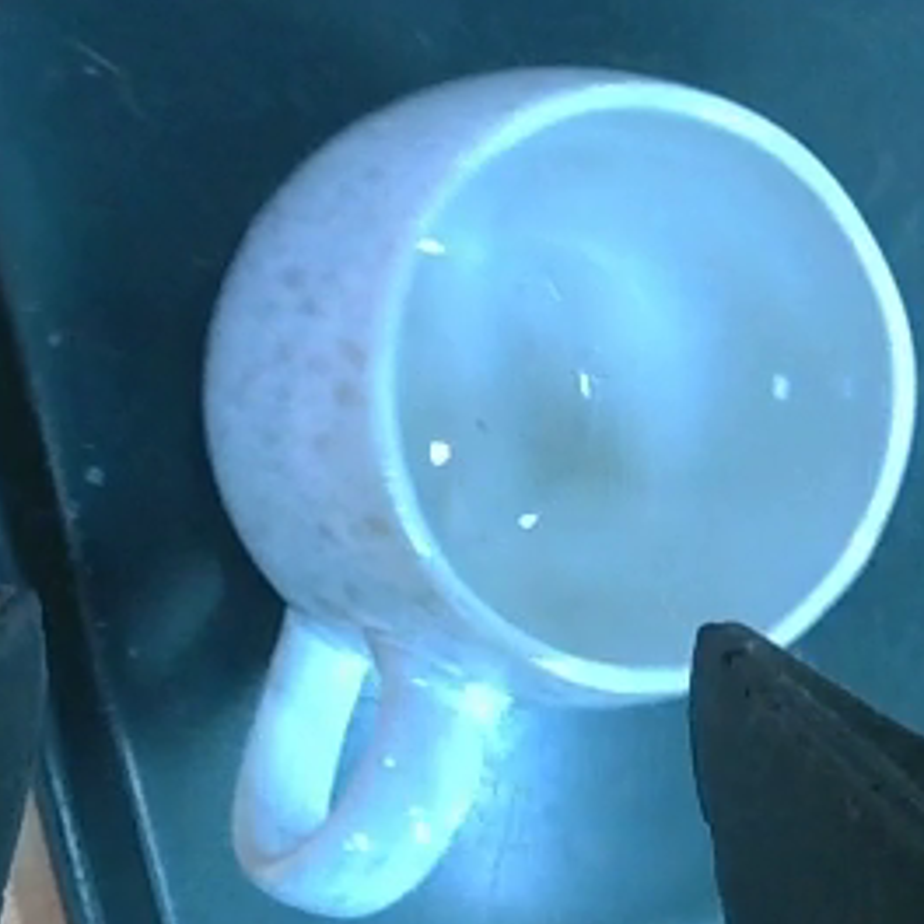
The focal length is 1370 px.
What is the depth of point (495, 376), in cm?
25.8
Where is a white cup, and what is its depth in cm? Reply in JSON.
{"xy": [561, 344], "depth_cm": 25.5}
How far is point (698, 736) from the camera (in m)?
0.144
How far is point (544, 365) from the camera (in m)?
0.257
